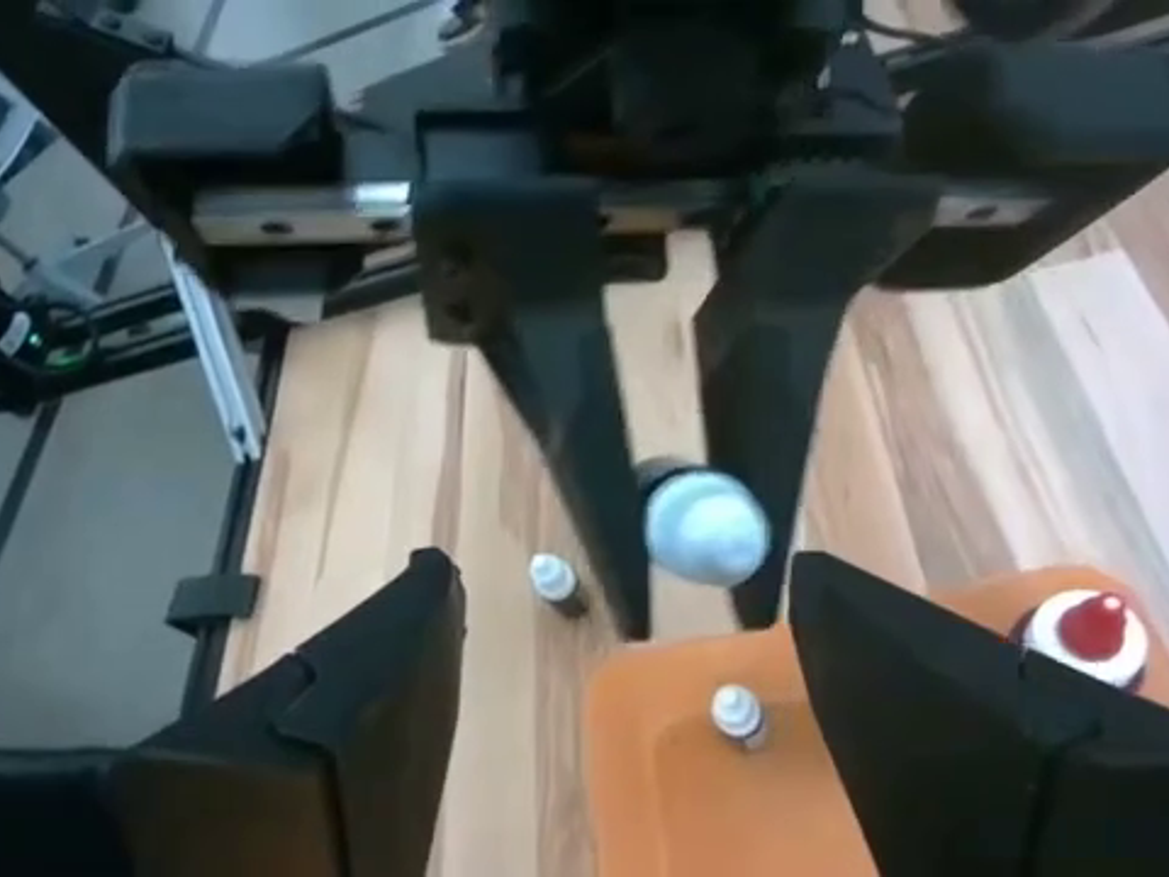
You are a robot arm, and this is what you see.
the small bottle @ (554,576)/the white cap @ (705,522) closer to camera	The white cap
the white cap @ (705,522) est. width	19mm
